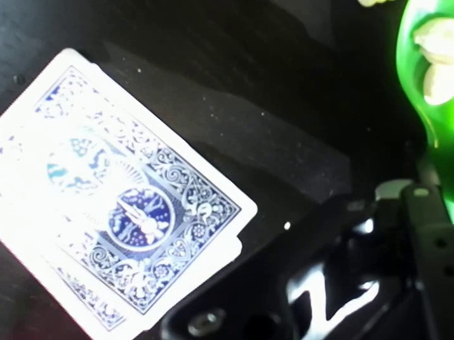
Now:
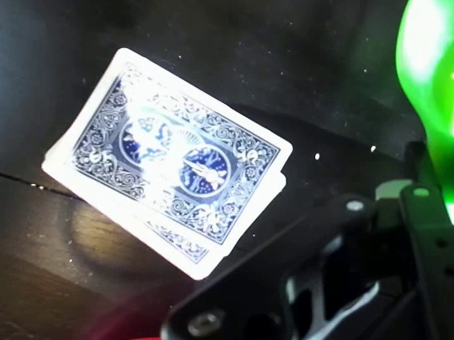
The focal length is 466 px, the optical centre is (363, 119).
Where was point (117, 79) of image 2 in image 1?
[55, 85]
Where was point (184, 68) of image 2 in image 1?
[141, 86]
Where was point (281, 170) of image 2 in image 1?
[238, 235]
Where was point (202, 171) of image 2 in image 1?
[138, 218]
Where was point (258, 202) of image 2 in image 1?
[201, 269]
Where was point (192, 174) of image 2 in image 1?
[125, 219]
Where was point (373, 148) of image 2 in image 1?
hidden
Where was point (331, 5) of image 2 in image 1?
[341, 40]
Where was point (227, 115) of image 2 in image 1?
[183, 153]
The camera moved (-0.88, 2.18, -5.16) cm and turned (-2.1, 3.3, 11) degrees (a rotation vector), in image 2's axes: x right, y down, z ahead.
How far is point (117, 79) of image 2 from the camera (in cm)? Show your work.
Match in image 1: (55, 85)
Lens distortion: small
Corrected for the turn = (55, 85) rotated by (2.1, -3.3, -11) degrees = (12, 131)
Parallax in x = 12 - 117 = -105 px
Pixels from centre = 12 - 363 = -351 px
Depth = (focal length × move right - pixels from centre × move ahead) / parallax = (466 × (-0.88) - (-351) × (-5.16)) / (-105) = (-410.08 - 1811.16) / (-105) = -2221.24 / (-105) = 21.2 cm
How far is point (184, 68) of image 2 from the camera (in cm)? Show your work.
Match in image 1: (141, 86)
Lens distortion: small
Corrected for the turn = (141, 86) rotated by (2.1, -3.3, -11) degrees = (103, 115)
Parallax in x = 103 - 184 = -81 px
Pixels from centre = 103 - 363 = -260 px
Depth = (focal length × move right - pixels from centre × move ahead) / parallax = (466 × (-0.88) - (-260) × (-5.16)) / (-81) = (-410.08 - 1341.6) / (-81) = -1751.68 / (-81) = 21.6 cm
